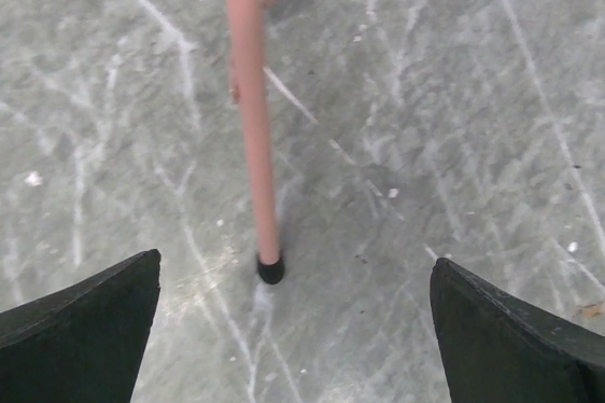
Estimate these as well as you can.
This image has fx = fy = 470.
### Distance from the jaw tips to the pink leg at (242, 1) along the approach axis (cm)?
approx. 8.5 centimetres

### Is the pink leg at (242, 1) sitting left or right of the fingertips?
left

